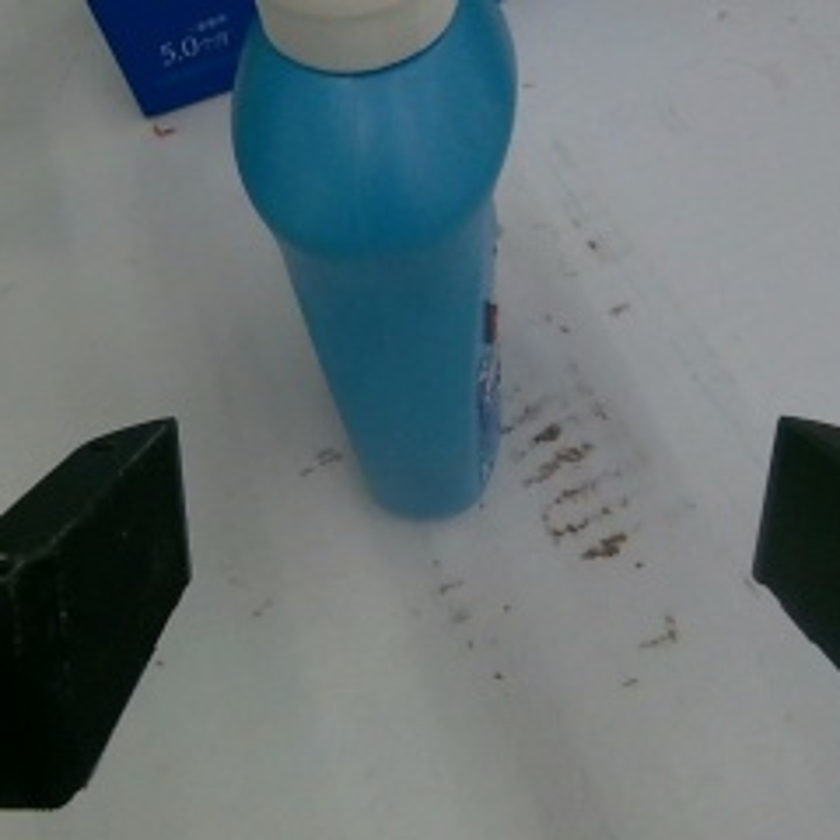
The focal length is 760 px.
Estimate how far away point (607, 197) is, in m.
0.32
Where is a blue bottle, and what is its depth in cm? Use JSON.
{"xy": [372, 92], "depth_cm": 11.9}
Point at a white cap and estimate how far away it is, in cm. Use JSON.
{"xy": [348, 36], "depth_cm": 11.2}
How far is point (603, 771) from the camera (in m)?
0.23
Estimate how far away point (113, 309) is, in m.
0.32
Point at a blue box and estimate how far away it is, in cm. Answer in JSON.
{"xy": [173, 40], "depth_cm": 32.8}
